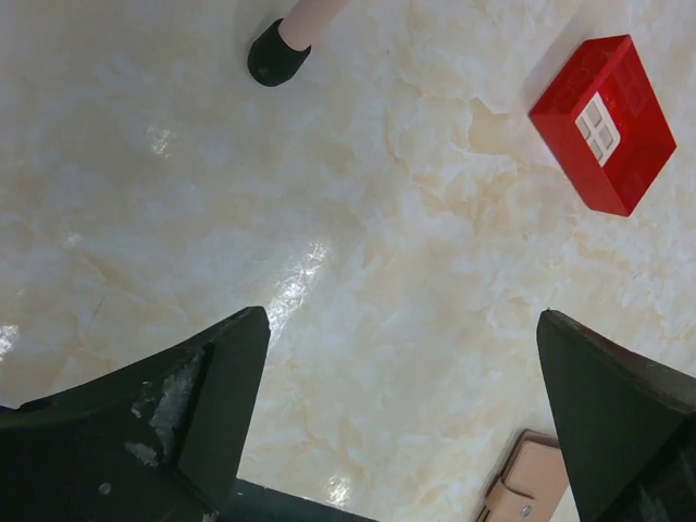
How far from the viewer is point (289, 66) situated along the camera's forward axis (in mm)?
201

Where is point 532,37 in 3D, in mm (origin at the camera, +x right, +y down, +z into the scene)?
(109, -132, 265)

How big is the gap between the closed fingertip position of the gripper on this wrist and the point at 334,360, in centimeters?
12.7

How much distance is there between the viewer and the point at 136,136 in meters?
0.199

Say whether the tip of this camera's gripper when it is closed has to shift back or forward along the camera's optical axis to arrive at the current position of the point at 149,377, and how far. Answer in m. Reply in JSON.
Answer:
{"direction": "back", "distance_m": 0.056}

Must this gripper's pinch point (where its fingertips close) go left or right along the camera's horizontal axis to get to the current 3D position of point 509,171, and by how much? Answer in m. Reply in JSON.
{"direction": "right", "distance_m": 0.085}

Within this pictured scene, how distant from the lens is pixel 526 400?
13.84 inches

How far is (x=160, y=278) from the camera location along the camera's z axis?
0.218 meters

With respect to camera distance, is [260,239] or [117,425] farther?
[260,239]

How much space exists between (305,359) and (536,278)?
0.566 feet

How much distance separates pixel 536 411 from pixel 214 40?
0.336 m

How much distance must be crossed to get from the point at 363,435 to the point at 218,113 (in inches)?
7.94

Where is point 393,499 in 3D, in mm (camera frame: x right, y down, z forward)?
(31, 163, 318)

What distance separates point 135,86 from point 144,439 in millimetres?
157

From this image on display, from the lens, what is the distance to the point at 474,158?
0.888 ft

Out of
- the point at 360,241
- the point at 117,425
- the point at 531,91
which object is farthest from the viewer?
the point at 531,91

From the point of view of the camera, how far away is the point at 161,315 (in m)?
0.223

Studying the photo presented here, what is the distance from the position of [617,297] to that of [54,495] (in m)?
0.400

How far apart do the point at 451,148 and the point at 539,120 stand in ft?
0.210

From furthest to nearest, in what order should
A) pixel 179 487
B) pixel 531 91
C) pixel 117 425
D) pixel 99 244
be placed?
1. pixel 531 91
2. pixel 99 244
3. pixel 179 487
4. pixel 117 425

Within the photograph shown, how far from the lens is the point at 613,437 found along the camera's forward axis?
0.295ft

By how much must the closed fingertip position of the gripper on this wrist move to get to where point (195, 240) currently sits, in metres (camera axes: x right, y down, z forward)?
(-0.084, -0.028, 0.071)

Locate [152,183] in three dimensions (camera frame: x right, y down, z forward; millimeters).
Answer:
(-81, -33, 206)

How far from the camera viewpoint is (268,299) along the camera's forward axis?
0.793 ft

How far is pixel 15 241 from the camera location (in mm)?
193

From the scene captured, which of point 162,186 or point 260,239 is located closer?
point 162,186

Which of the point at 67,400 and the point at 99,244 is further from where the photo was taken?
the point at 99,244
